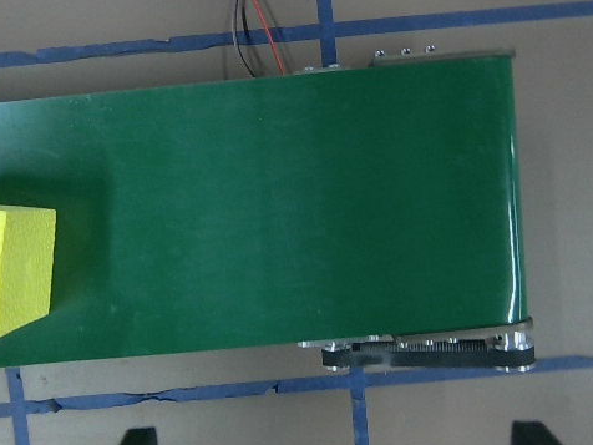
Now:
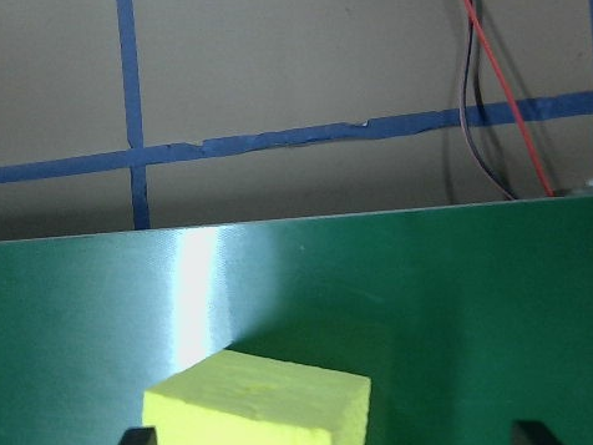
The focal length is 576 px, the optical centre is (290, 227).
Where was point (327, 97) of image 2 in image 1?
[138, 19]
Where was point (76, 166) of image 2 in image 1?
out of view
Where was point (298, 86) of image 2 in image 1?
[115, 10]
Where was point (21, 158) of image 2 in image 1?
out of view
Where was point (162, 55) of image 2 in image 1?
out of view
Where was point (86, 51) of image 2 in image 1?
out of view
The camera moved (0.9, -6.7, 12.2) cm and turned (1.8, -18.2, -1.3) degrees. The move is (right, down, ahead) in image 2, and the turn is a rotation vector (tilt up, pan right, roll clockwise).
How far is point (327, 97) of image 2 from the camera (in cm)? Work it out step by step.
In image 1: (138, 19)
Lens distortion: small
With the camera's turn undone = (138, 19) rotated by (-1.8, 18.2, 1.3) degrees = (329, 44)
Shift in y = 44 − 97 = -53 px
Pixels from centre = 44 − 227 = -183 px
Depth = (focal length × move down − pixels from centre × move ahead) ÷ shift = (576 × (-6.7) − (-183) × 12.2) ÷ (-53) = (-3859.2 − (-2232.6)) ÷ (-53) = -1626.6 ÷ (-53) = 30.7 cm
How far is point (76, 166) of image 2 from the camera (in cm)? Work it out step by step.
In image 1: out of view, so can't triangulate
Depth by eye ≈ 35.8 cm
